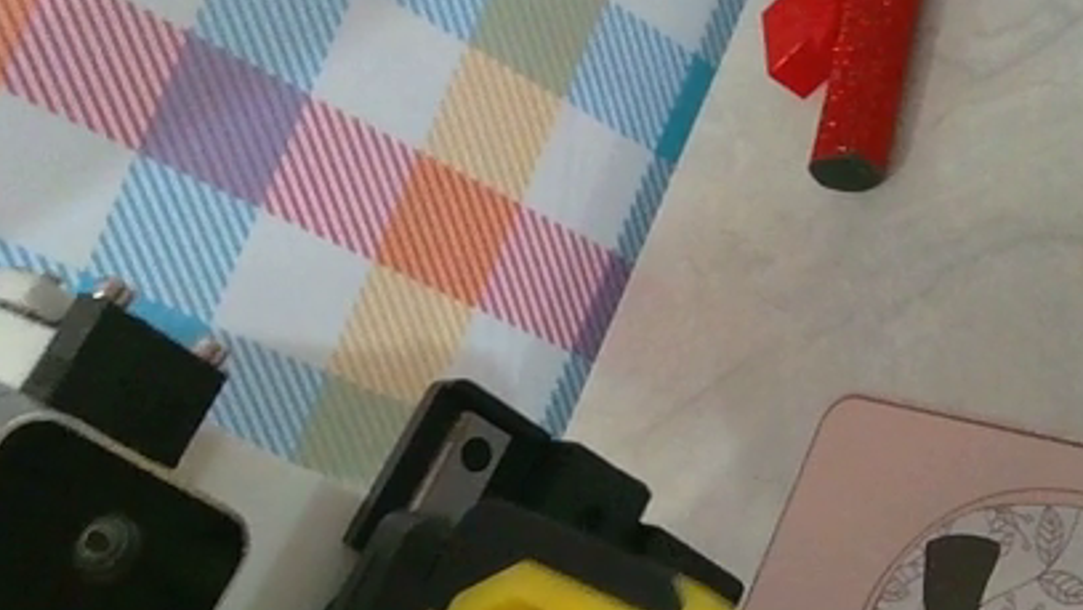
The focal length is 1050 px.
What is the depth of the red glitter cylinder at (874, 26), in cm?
56.0
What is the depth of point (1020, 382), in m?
0.432
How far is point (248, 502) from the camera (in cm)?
17.2
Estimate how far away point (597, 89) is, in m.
0.816
